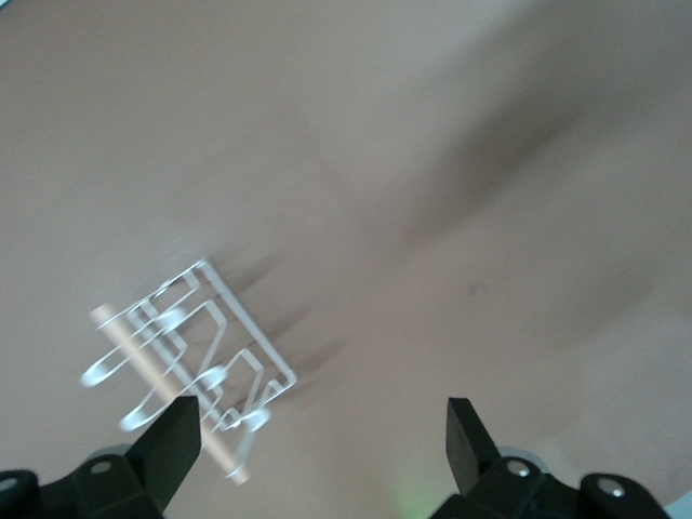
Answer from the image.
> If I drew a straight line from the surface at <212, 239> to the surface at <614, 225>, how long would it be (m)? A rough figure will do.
0.60 metres or so.
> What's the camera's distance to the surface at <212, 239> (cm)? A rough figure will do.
Somewhere near 60 centimetres.
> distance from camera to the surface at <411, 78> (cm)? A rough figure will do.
58 centimetres from the camera.
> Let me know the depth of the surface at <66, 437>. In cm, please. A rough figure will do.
Around 64 centimetres.
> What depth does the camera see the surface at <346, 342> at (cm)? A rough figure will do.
I'd estimate 64 centimetres.
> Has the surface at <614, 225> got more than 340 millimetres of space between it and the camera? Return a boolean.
True
